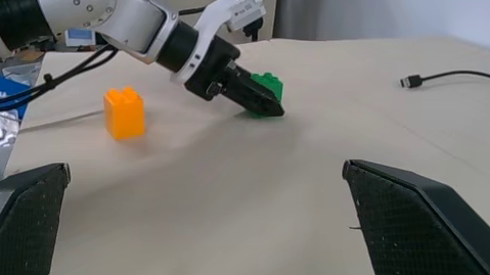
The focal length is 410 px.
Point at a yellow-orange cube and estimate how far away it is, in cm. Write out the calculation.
Location: (124, 104)
Edges: (122, 90), (126, 137)
Apparent span = sqrt((126 - 122)**2 + (137 - 90)**2) = 47 px
True span ~ 4.4 cm
Depth = focal length * true span / apparent span = 410 * 4.4 / 47 = 38.4 cm
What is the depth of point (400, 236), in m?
0.08
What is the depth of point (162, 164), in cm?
34.4
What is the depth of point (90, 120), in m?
0.42
